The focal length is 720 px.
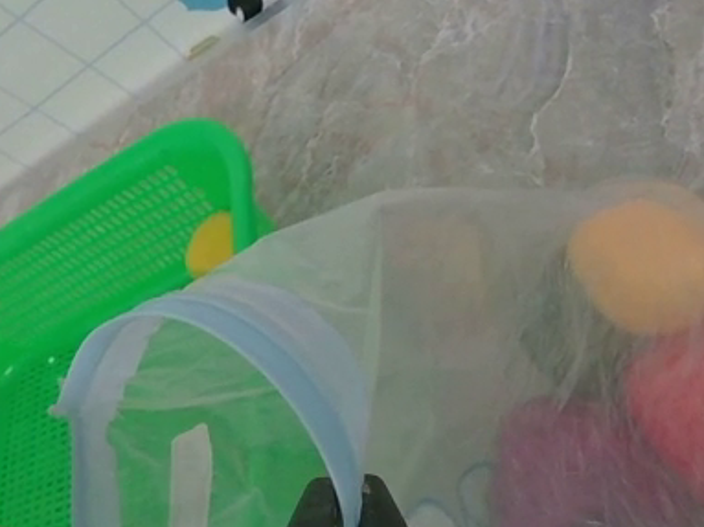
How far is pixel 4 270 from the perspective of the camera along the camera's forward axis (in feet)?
1.68

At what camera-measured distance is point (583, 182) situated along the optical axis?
0.37 m

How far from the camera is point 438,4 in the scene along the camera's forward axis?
18.62 inches

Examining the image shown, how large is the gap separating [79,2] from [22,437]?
1.155ft

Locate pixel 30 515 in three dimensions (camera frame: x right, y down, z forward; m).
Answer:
(-0.230, 0.180, 0.506)

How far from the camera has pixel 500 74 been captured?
0.42 meters

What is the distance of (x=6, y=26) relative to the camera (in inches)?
23.18

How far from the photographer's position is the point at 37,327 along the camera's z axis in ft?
1.85

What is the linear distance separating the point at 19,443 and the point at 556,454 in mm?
423

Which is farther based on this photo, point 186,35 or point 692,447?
point 186,35

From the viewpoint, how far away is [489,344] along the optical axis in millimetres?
342

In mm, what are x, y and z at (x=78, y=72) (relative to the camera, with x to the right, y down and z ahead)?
(-249, -173, 642)

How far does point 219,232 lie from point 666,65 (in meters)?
0.26

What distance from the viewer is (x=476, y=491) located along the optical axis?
0.30 meters

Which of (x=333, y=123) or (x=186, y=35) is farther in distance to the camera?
(x=186, y=35)

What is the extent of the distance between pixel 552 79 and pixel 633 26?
4.9 cm

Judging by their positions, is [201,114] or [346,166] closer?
[346,166]
